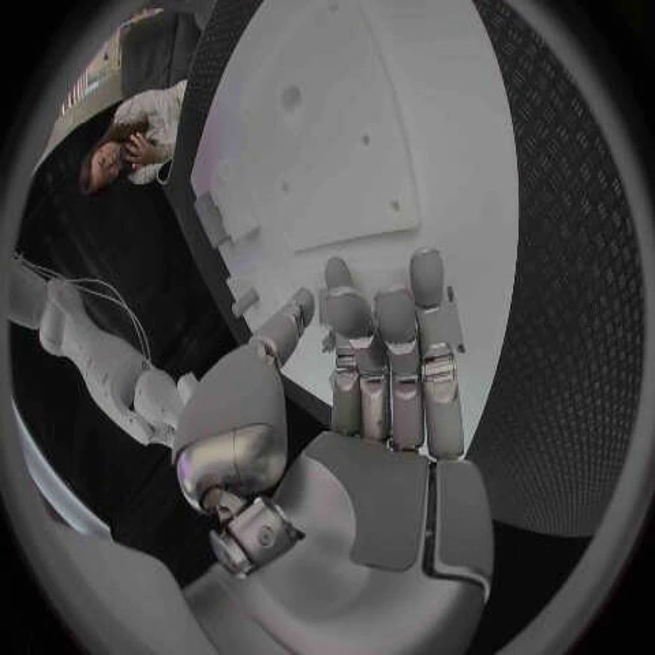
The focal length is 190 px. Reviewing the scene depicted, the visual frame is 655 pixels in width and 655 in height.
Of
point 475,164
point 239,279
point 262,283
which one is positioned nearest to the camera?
point 475,164

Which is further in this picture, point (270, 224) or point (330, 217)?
point (270, 224)

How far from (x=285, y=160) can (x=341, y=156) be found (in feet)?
0.15

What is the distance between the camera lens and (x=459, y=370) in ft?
0.38

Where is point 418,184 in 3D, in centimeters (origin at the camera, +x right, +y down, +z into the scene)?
(4.4, -5.8, 7.7)

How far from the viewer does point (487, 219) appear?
0.209 feet

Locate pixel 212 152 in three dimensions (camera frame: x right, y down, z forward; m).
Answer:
(-0.141, -0.168, 0.156)

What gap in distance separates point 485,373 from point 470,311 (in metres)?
0.04

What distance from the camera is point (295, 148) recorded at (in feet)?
0.32

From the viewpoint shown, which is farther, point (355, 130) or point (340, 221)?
point (340, 221)

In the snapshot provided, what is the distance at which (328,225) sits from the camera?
11.6 cm

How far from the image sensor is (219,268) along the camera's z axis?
0.33 metres

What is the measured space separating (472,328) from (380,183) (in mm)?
86

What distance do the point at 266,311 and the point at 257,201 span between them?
12.1 cm

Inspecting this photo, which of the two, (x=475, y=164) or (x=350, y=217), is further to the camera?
(x=350, y=217)

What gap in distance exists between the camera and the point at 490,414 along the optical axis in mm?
116

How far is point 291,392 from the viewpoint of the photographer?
0.45 metres

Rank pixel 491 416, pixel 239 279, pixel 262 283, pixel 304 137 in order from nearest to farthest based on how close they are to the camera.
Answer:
pixel 304 137, pixel 491 416, pixel 262 283, pixel 239 279

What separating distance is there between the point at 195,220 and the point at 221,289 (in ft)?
0.46

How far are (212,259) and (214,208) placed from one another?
0.19 m

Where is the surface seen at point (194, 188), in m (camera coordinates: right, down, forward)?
(-0.229, -0.187, 0.229)

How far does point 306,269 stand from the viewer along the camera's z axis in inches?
6.38

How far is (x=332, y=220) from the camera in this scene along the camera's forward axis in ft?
0.37
